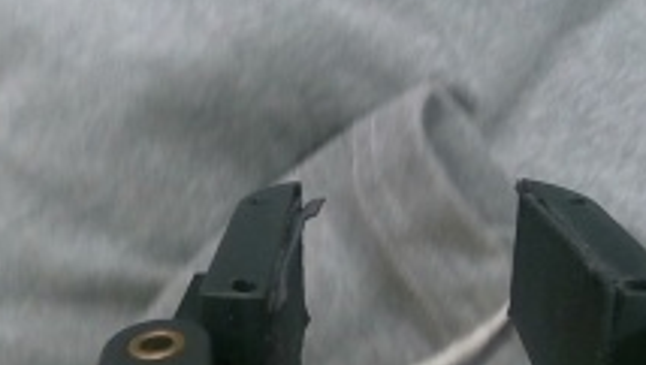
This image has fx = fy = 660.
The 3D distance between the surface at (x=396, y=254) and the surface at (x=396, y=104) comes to 3.7 centimetres.
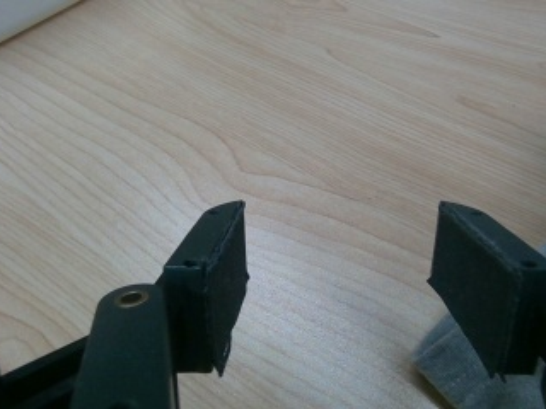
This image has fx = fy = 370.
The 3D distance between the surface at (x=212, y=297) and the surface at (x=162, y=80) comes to 20.6 centimetres.
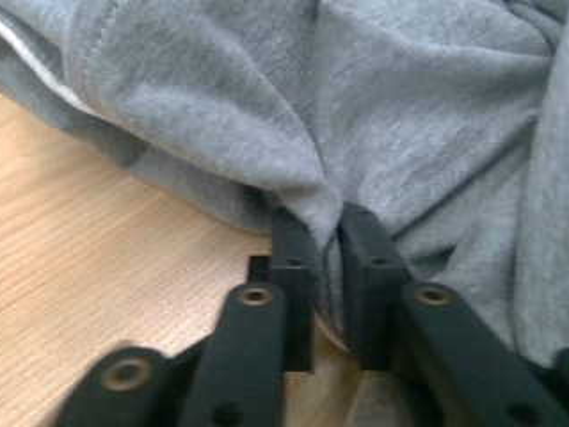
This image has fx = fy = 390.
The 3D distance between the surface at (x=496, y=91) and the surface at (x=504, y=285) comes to 6.2 centimetres.
